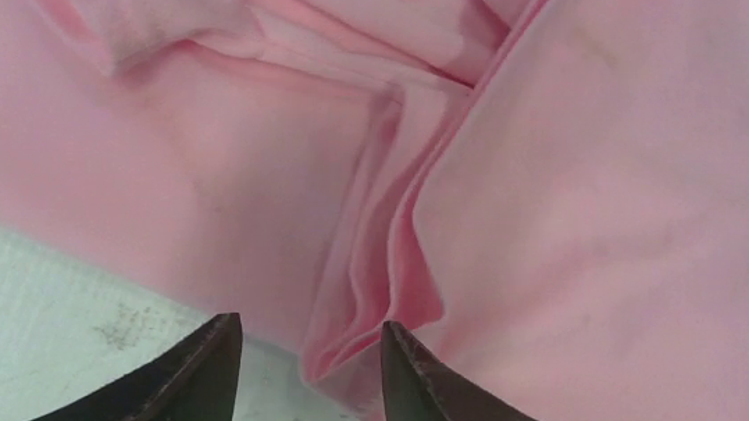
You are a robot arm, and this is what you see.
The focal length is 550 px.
Along where the gripper points, the separation between its tips and the pink cloth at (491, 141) is 5.1 cm.
The arm's lateral step to align the jaws with the pink cloth is 5.3 cm to the right.
